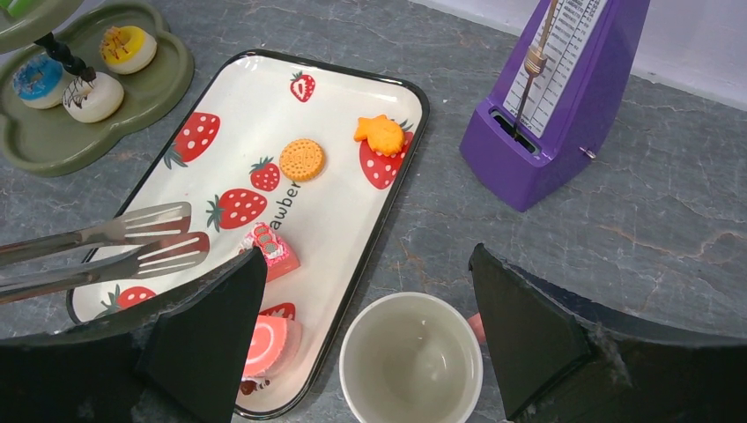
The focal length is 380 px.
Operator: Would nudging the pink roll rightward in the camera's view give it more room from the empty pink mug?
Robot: no
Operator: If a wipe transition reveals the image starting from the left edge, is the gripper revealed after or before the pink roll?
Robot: after
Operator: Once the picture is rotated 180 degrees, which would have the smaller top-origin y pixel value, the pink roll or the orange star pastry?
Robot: the pink roll
